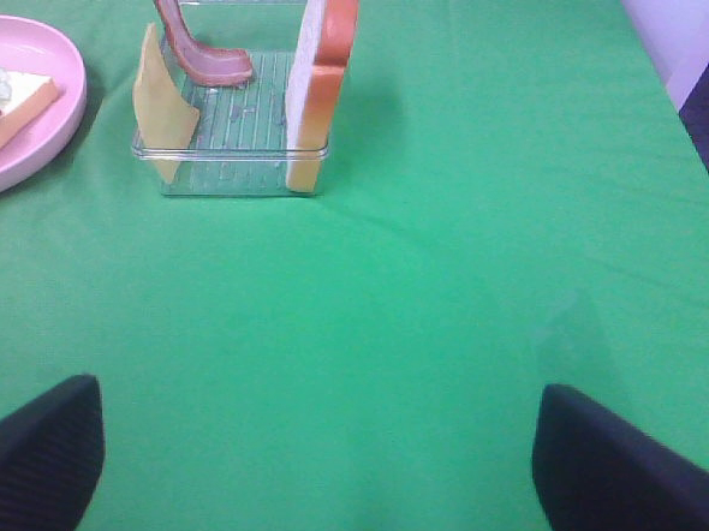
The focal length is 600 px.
> To avoid crossing, the arm entering from the image's right edge should take which object, the cheese slice at column 168, row 119 or the white bread slice at column 328, row 27?
the white bread slice
> Would it be false to say the cheese slice at column 168, row 119 is to the right of the white bread slice at column 328, row 27 from the camera's view?
yes
